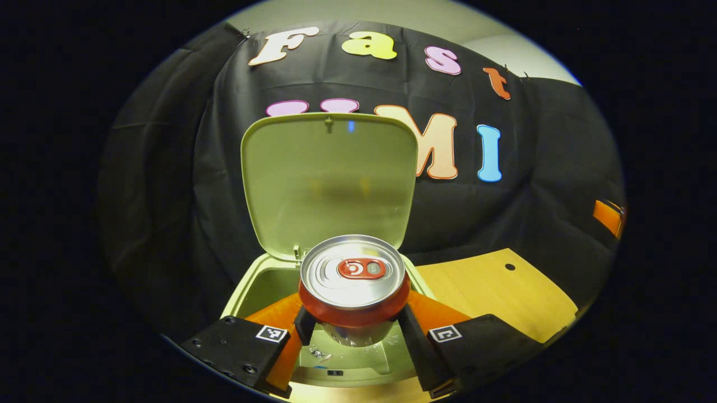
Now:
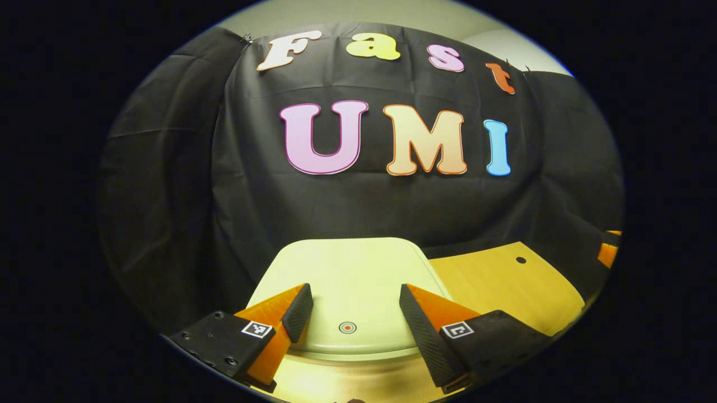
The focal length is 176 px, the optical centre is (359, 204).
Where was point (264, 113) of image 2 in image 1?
[250, 109]
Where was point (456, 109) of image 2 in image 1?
[450, 112]
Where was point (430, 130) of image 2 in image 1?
[422, 132]
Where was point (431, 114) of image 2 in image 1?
[424, 116]
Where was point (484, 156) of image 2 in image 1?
[476, 161]
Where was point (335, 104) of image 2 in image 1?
[325, 102]
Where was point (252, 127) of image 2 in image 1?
[237, 124]
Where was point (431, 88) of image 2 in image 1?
[425, 90]
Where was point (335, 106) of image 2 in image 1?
[324, 104]
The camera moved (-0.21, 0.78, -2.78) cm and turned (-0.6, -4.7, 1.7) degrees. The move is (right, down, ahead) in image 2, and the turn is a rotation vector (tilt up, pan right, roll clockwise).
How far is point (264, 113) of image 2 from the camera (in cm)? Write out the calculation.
In image 1: (250, 109)
Lens distortion: too large to triangulate
Depth by eye: about 49.6 cm
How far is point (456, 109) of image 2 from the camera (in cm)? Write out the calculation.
In image 1: (450, 112)
Lens distortion: too large to triangulate
Depth by eye: about 51.8 cm
